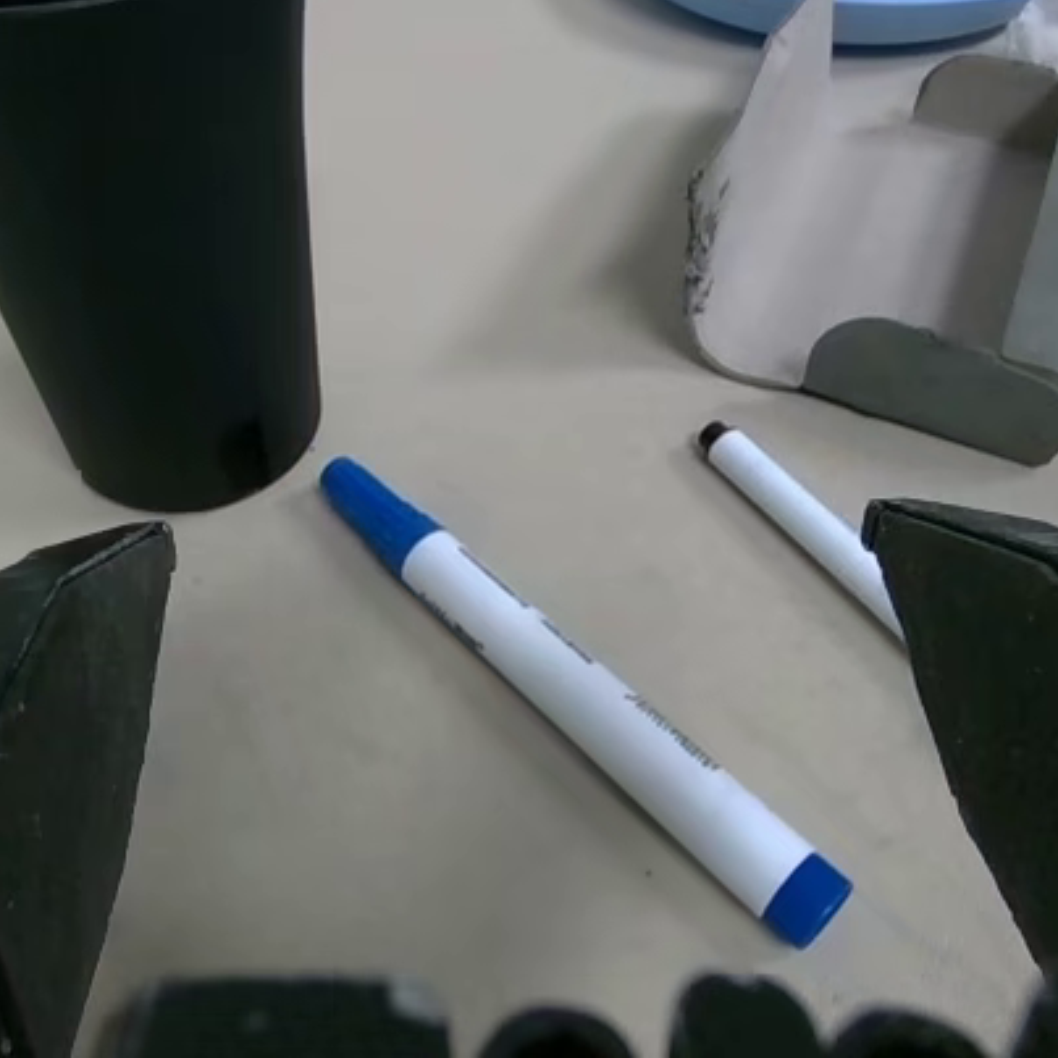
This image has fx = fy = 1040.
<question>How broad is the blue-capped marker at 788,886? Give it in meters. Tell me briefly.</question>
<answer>It's about 0.013 meters across.</answer>
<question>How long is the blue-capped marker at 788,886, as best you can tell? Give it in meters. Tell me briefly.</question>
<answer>I'd put the blue-capped marker at 788,886 at 0.122 meters.</answer>
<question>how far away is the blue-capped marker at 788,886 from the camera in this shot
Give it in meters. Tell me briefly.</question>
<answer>Close to 0.151 meters.</answer>
